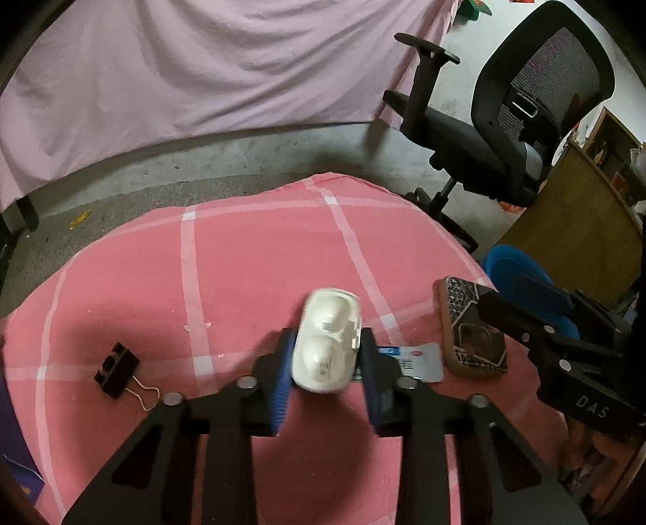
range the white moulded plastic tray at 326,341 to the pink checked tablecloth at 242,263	0.065 m
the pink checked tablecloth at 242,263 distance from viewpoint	0.135 m
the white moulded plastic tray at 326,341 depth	0.110 m
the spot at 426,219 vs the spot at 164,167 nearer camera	the spot at 426,219
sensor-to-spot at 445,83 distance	0.779 m
